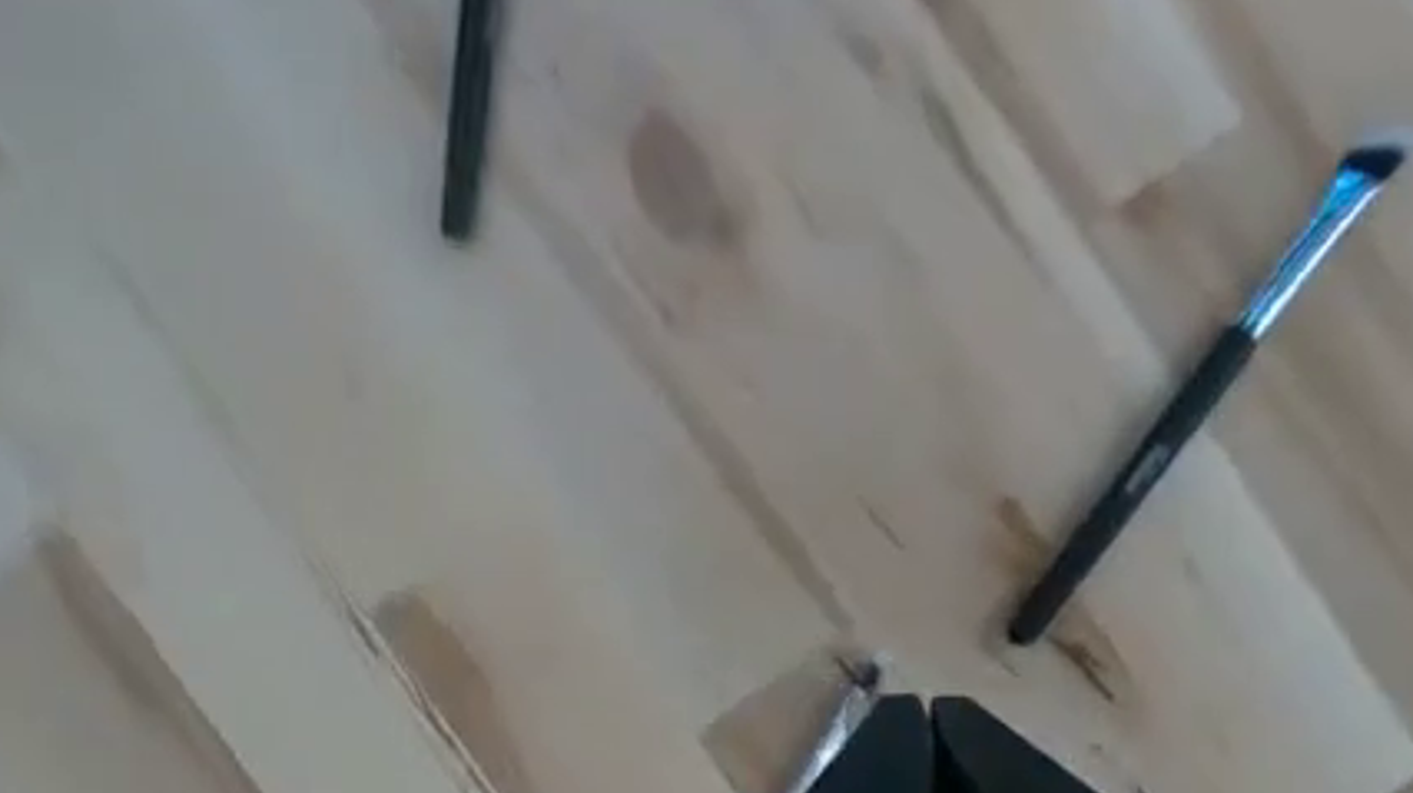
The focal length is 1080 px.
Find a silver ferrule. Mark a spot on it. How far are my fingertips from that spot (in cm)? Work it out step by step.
Where the fingertips would meet: at (942, 737), depth ≈ 10.9 cm
Silver ferrule: at (1354, 187), depth ≈ 23.1 cm
Ahead = object depth - fingertip depth = 23.1 - 10.9 = 12.2 cm
Right of the fingertips ≈ 10.1 cm
Down from the fingertips ≈ -9.8 cm
Straight-line distance = √(ahead² + right² + down²) = √(12.2² + 10.1² + (-9.8)²) = 18.6 cm
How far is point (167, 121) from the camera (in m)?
0.228
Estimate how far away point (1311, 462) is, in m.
0.236
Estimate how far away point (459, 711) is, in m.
0.237
